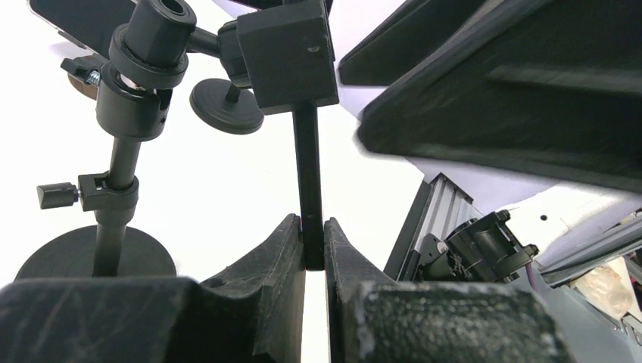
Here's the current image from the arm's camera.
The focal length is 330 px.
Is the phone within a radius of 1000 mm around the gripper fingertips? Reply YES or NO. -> YES.
